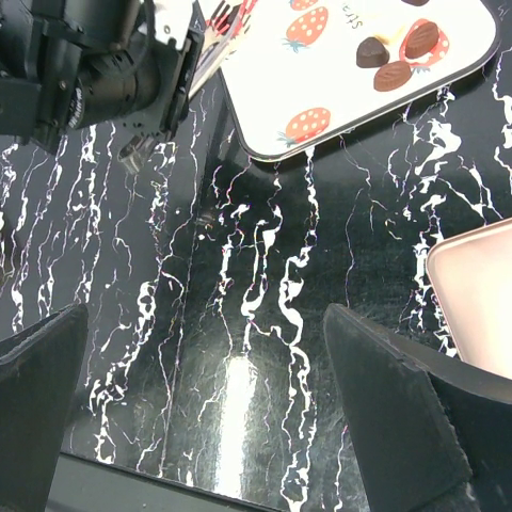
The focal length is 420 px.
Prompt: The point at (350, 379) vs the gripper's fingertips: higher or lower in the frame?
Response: lower

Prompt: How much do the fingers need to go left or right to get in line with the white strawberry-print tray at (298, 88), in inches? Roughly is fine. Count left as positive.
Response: -4

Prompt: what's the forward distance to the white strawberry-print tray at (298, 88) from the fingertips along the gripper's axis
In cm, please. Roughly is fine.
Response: 37

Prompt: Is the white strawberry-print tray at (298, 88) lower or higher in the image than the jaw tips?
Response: higher

